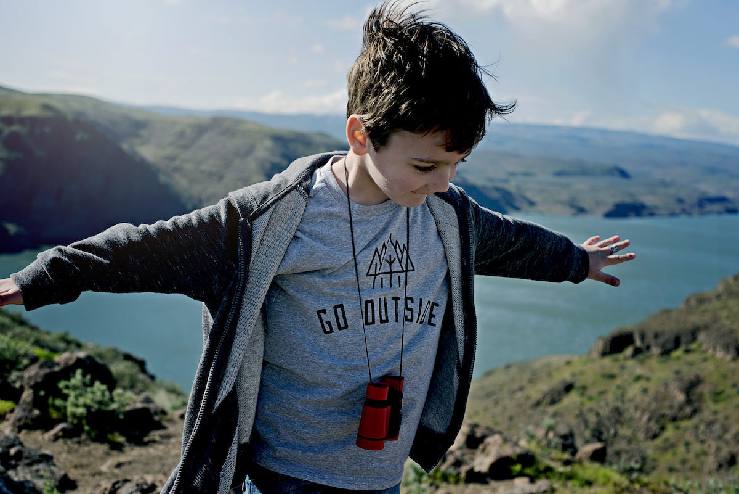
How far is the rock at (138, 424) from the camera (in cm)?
415.2
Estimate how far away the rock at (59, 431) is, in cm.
366.6
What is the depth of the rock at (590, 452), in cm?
476.6
